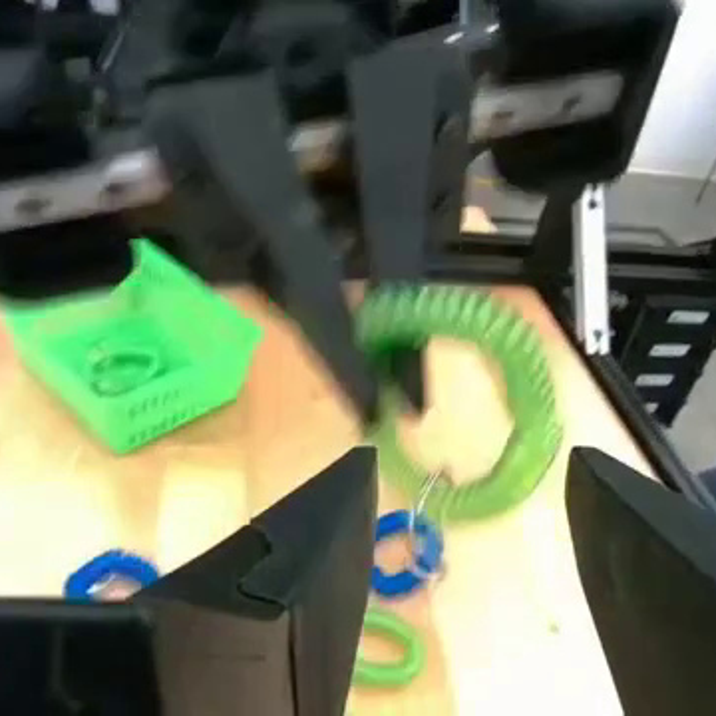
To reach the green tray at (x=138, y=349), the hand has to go left.
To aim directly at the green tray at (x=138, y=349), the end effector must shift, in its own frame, down.
